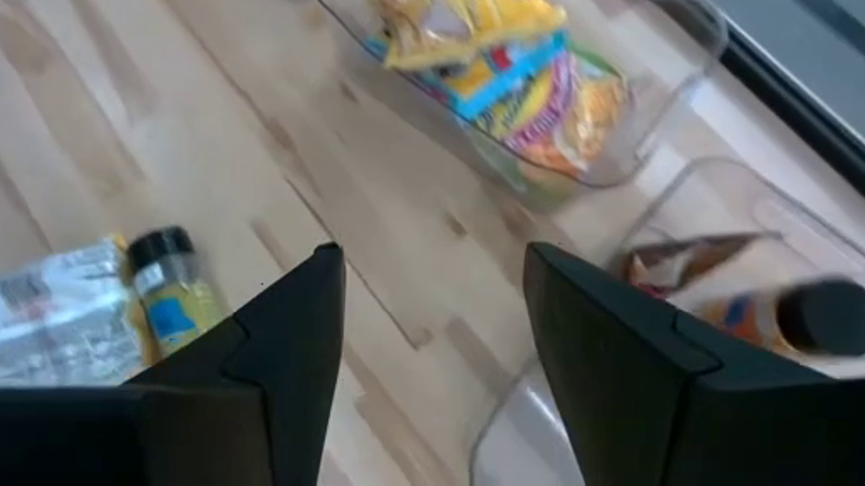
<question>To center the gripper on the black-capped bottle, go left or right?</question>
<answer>Pretty sure it's right.</answer>
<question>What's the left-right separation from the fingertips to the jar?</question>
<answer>Approximately 16.3 cm left.</answer>
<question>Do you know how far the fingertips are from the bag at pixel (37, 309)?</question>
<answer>Approximately 35.6 cm.</answer>
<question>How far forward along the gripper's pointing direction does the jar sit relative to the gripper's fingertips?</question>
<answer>About 21.8 cm, forward only.</answer>
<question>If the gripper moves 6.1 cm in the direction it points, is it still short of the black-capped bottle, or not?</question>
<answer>Yes</answer>
